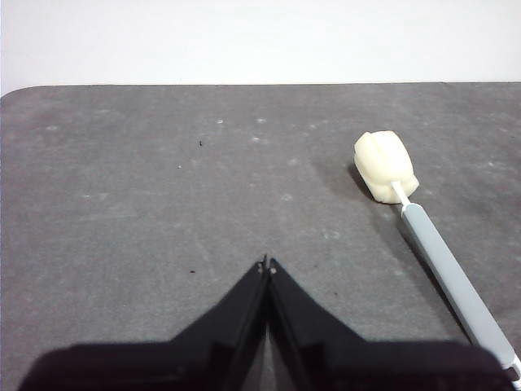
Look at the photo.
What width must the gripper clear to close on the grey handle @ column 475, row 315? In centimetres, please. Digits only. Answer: 1.9
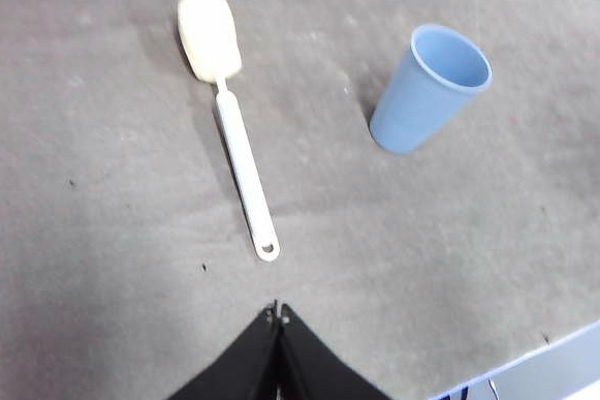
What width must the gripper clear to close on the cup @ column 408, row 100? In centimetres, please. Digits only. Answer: 6.7
